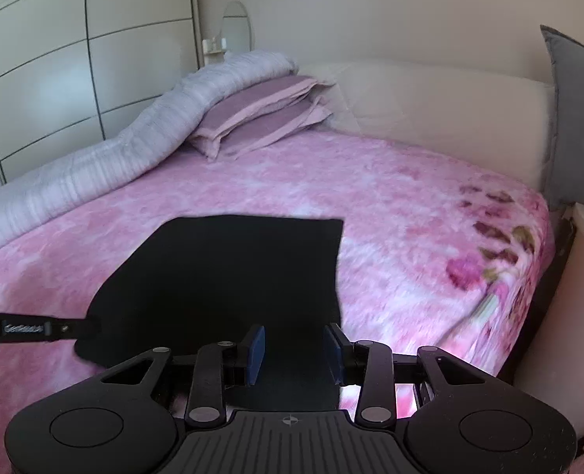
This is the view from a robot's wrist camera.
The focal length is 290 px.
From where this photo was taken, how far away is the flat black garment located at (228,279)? ~10 inches
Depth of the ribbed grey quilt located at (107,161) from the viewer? ~27 inches
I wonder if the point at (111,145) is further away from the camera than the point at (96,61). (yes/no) no
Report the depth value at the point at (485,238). ~13 inches
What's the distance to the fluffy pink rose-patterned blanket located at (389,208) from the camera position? ~18 inches
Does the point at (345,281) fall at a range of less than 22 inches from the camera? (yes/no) yes
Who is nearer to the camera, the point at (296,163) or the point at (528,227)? the point at (528,227)
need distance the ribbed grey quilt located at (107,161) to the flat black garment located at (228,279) ~27 inches
